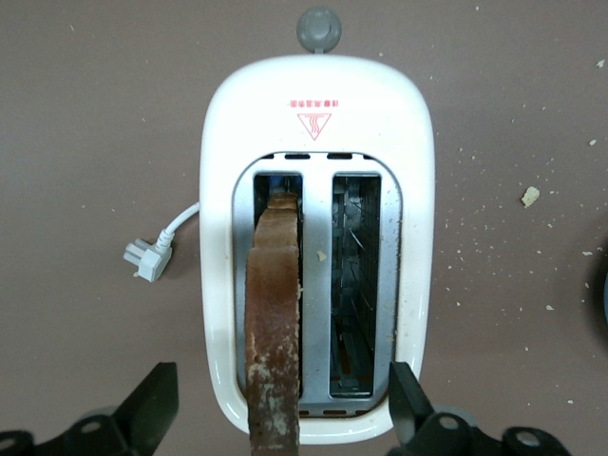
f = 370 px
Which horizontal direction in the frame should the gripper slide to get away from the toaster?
left
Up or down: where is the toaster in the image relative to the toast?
up
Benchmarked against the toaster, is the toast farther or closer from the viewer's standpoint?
closer
